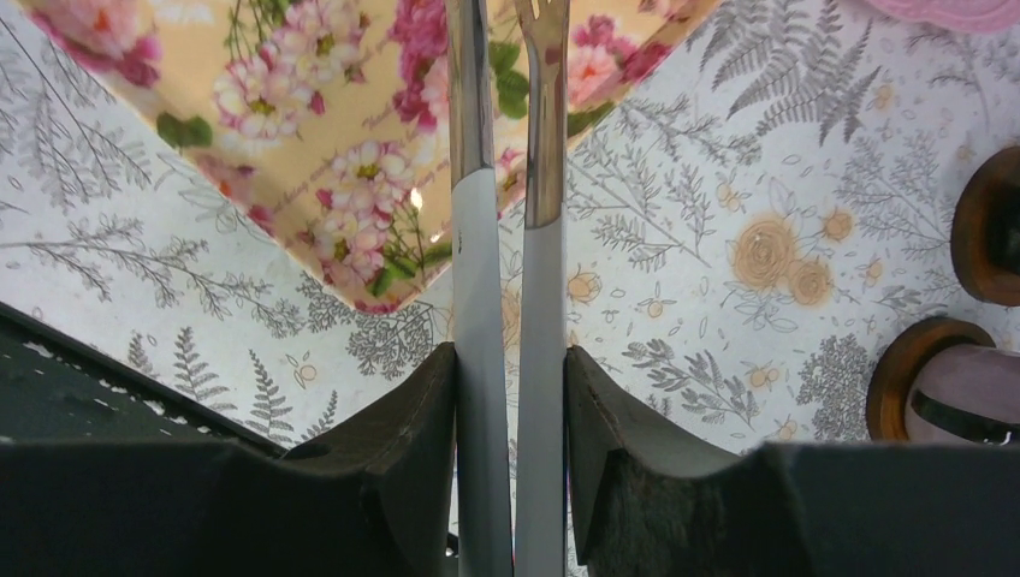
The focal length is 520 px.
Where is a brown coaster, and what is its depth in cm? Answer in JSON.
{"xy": [940, 333], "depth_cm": 34.4}
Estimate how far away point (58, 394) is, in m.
0.22
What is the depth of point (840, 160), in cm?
31.2
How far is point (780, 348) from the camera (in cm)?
32.4
